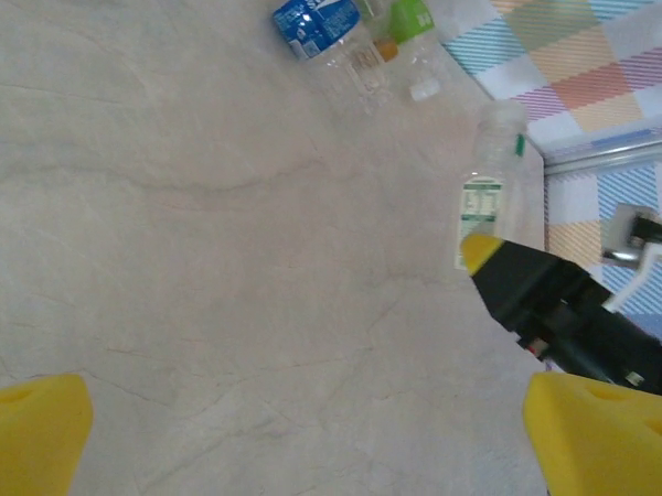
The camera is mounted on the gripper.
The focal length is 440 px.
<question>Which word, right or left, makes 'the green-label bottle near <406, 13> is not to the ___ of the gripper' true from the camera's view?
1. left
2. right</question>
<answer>1. left</answer>
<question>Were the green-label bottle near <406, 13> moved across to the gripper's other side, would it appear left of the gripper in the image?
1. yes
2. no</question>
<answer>1. yes</answer>
